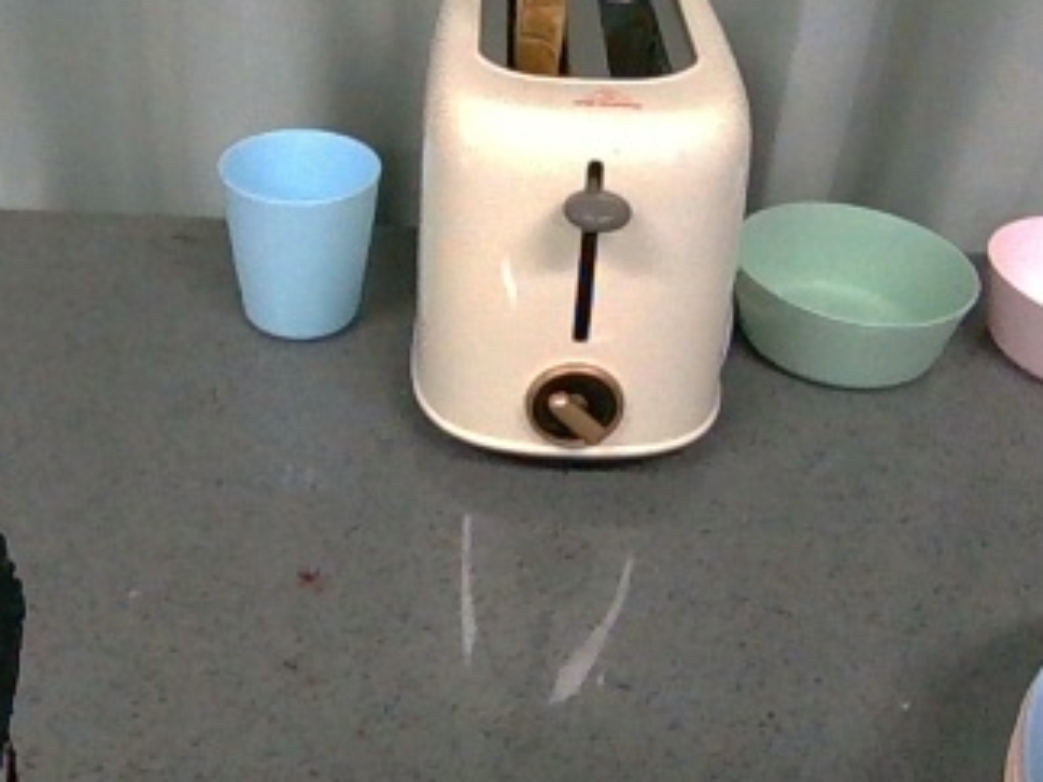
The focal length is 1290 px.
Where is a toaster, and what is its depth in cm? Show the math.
Pixel: (579, 185)
Endpoints: (419, 197), (742, 215)
Span in the image = √((742 - 419)² + (215 - 197)²) = 324 px
Actual span ≈ 12.7 cm
Distance = focal length × actual span / span in the image = 1290 × 12.7 / 324 = 50.6 cm
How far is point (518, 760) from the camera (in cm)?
42.8
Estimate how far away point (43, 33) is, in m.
0.71
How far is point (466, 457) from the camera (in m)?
0.57
